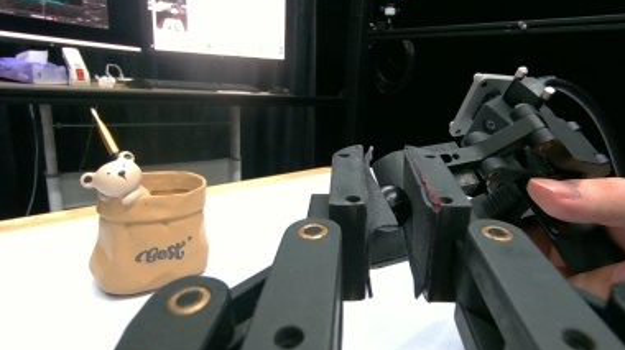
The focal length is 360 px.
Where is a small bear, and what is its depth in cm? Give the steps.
Pixel: (114, 181)
Opposite edges: (104, 164), (127, 206)
Span in the image = √((127 − 104)² + (206 − 164)²) = 48 px
Real span ≈ 3.2 cm
Distance = focal length × real span ÷ span in the image = 360 × 3.2 ÷ 48 = 24.0 cm
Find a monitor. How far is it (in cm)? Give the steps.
Pixel: (216, 15)
Opposite edges: (147, 8), (285, 17)
Span in the image = √((285 − 147)² + (17 − 8)²) = 138 px
Real span ≈ 64.3 cm
Distance = focal length × real span ÷ span in the image = 360 × 64.3 ÷ 138 = 167.7 cm
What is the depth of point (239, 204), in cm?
46.5
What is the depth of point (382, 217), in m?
0.094
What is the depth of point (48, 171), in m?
1.373
